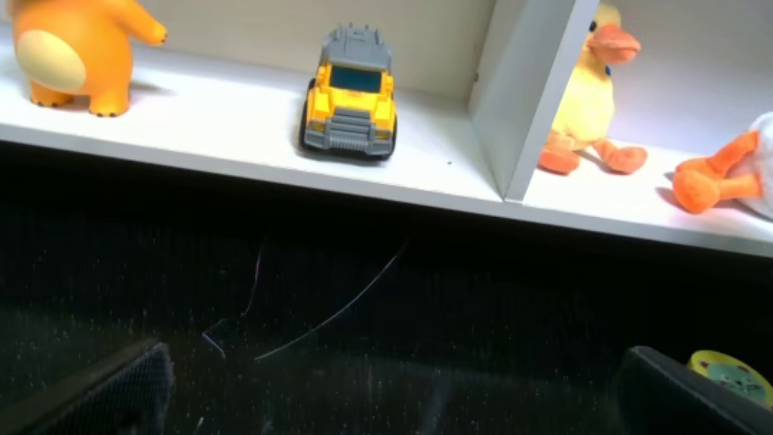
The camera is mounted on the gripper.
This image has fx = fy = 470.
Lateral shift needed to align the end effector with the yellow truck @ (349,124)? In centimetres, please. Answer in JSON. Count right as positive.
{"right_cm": -1.8}
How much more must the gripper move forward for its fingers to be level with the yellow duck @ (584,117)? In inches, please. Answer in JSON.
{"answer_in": 12.0}
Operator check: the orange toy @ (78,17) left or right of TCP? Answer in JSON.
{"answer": "left"}
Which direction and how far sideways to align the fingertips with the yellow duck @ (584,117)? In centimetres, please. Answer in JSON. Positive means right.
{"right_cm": 16.4}
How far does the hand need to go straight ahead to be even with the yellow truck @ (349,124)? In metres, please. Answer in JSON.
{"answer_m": 0.226}
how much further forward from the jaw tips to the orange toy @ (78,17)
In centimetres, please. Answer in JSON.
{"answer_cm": 23.1}
